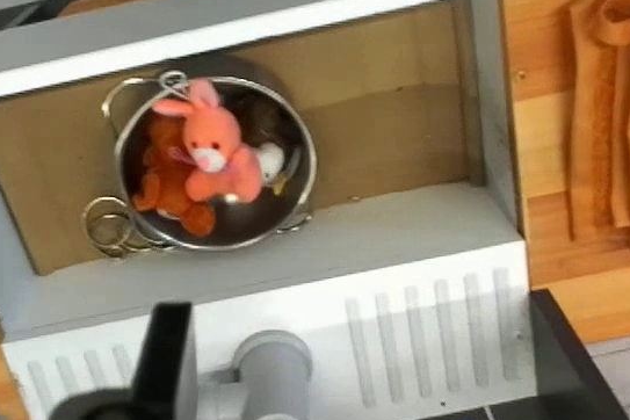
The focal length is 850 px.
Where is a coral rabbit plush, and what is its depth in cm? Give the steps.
Location: (226, 176)
Edge pixels: (188, 89), (230, 196)
Size in the image = √((230 − 188)² + (196 − 89)²) = 115 px
Real size ≈ 6.9 cm
Distance from the camera = focal length × real size ÷ size in the image = 850 × 6.9 ÷ 115 = 51.0 cm
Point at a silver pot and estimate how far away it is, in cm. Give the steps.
Location: (247, 219)
Edge pixels: (115, 158), (313, 147)
Size in the image = √((313 − 115)² + (158 − 147)²) = 198 px
Real size ≈ 12.3 cm
Distance from the camera = focal length × real size ÷ size in the image = 850 × 12.3 ÷ 198 = 52.8 cm
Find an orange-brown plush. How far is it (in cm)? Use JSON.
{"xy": [165, 179], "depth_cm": 53.7}
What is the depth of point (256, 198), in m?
0.568
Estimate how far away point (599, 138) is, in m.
0.479
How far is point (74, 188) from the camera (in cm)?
57.5
